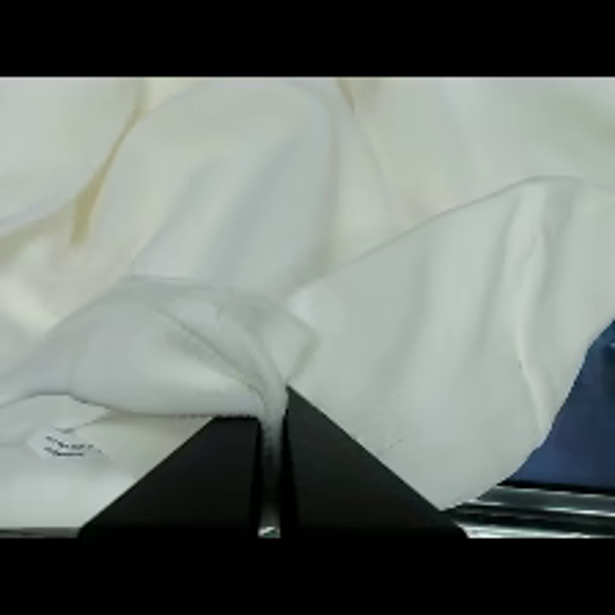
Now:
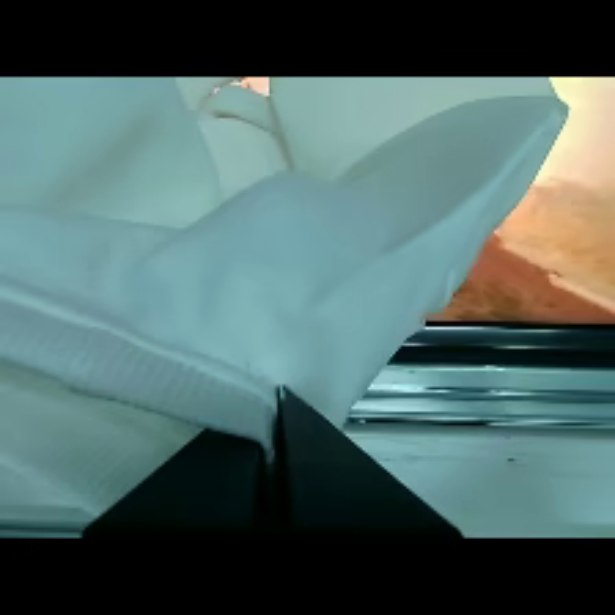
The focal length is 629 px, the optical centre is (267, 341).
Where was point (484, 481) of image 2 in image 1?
out of view
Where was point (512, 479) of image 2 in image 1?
out of view
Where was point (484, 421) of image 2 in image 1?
out of view
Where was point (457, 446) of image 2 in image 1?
out of view
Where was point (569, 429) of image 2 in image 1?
out of view
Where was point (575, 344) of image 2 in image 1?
out of view
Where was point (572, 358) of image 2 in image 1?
out of view
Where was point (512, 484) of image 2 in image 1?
out of view
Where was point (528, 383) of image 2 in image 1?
out of view
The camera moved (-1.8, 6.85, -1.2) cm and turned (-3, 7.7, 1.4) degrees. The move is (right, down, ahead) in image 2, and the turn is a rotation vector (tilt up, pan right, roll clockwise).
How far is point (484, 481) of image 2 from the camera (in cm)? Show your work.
Same point in image 1: out of view, so can't triangulate
Depth ≈ 39.1 cm
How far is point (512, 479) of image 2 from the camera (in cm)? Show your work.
Same point in image 1: out of view, so can't triangulate
Depth ≈ 38.9 cm
